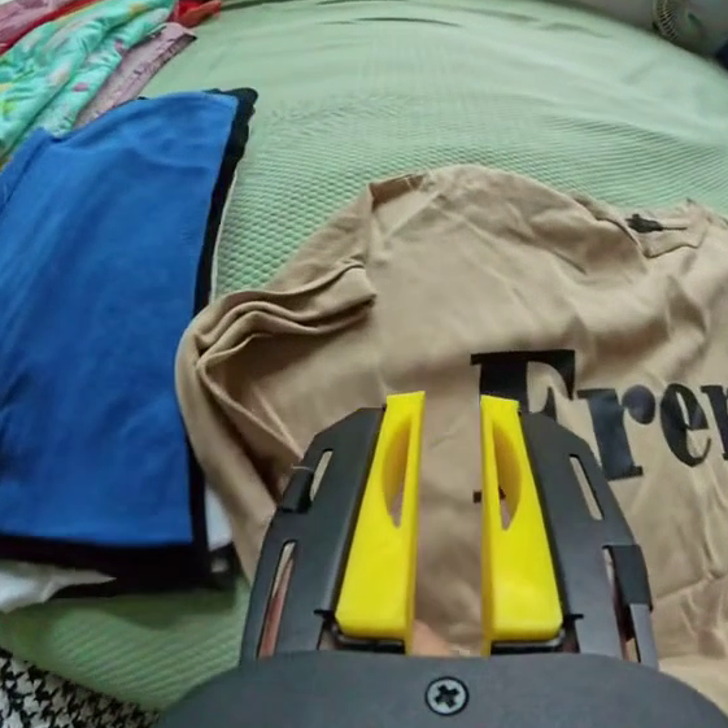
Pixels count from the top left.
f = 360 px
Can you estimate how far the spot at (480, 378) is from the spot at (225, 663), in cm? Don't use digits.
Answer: Twenty-three centimetres.
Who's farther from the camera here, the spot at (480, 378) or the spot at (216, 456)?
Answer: The spot at (480, 378).
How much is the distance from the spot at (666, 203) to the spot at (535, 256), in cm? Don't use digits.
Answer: Twenty-one centimetres.
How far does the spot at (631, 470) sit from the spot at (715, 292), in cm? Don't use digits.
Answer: Nineteen centimetres.
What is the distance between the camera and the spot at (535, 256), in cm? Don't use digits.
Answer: Twenty-four centimetres.
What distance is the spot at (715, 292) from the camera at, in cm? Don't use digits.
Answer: Twenty-one centimetres.
